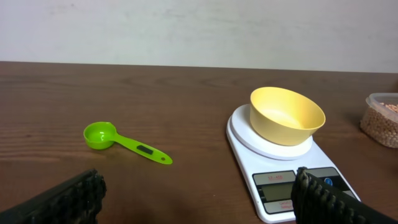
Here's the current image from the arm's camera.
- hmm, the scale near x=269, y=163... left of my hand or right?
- Right.
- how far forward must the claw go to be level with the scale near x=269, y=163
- Approximately 16 centimeters.
